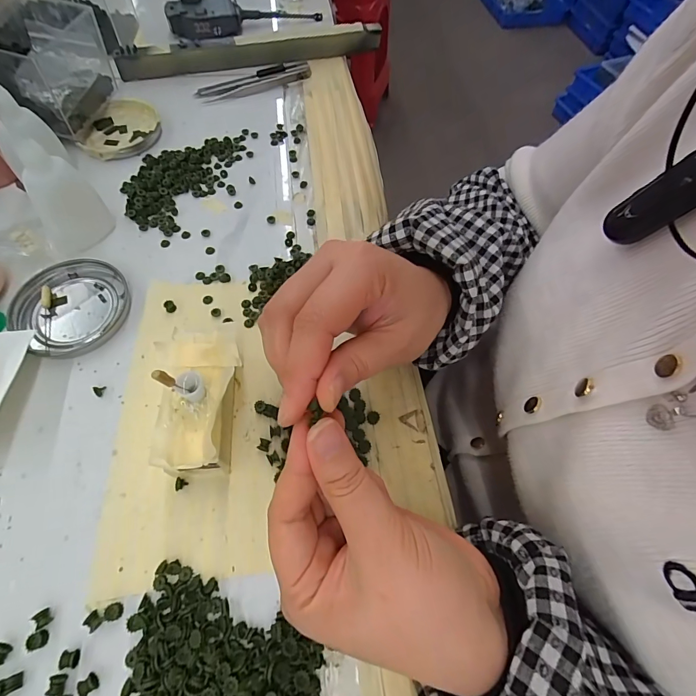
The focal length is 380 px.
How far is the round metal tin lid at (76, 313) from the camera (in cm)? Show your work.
Edges: (8, 308), (130, 308)
Actual size ≈ 8.8 cm
Size in the image = 130 − 8 = 122 px
Depth = focal length × actual size ÷ size in the image = 380 × 8.8 ÷ 122 = 27.4 cm
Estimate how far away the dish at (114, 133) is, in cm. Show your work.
Edges: (82, 132), (161, 132)
Actual size ≈ 7.8 cm
Size in the image = 161 − 82 = 79 px
Depth = focal length × actual size ÷ size in the image = 380 × 7.8 ÷ 79 = 37.5 cm
